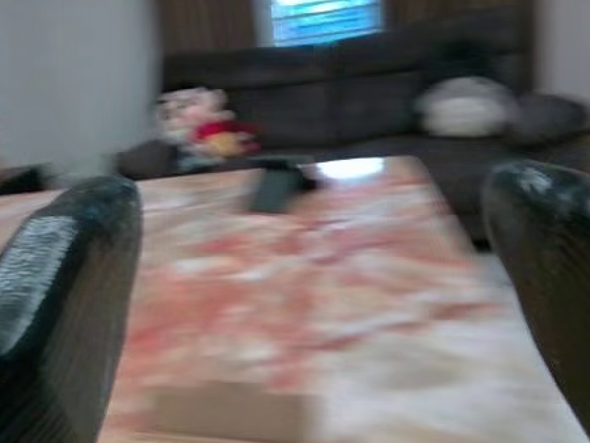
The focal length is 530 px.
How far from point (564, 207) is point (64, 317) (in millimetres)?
67

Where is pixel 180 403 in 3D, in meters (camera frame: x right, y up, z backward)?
(-0.071, -0.111, -0.319)

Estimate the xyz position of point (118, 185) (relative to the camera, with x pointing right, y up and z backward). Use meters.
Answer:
(-0.029, 0.006, -0.086)

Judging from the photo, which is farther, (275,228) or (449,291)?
(275,228)

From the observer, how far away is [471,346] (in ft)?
1.189

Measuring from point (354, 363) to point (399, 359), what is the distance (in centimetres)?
2.9

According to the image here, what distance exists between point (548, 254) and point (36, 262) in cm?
7.0

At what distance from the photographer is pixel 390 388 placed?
0.328 metres

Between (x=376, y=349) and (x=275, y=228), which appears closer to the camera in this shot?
(x=376, y=349)

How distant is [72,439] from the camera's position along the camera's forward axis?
0.064m

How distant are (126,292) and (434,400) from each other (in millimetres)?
271

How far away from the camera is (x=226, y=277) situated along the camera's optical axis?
50.5 cm

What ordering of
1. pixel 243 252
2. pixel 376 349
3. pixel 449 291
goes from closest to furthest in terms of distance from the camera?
pixel 376 349
pixel 449 291
pixel 243 252

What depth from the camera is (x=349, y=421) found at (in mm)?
304

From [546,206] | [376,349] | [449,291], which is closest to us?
[546,206]

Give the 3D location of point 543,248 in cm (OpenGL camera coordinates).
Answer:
(3.7, -0.4, -8.1)

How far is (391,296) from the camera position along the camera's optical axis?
0.437 meters

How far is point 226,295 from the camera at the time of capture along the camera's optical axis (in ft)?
1.541

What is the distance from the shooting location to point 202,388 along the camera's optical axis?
328mm

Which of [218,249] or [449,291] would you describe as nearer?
[449,291]

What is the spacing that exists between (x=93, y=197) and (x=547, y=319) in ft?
0.233

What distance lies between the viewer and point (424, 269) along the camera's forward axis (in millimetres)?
479
